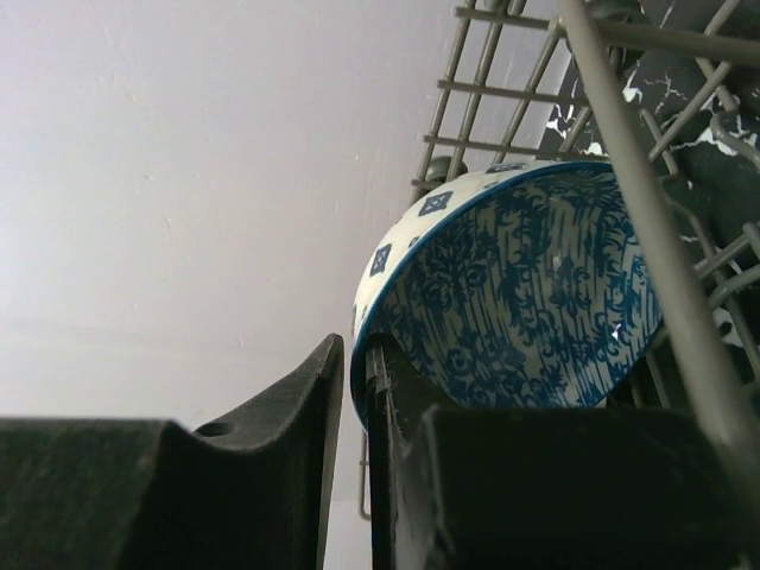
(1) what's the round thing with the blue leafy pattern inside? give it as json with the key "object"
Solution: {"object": "bowl"}
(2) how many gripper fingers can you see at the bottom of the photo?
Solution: there are two gripper fingers.
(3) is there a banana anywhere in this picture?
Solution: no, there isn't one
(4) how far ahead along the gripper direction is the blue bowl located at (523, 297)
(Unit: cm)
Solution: 3.0 cm
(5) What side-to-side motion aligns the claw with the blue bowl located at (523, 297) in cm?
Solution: right by 6.4 cm
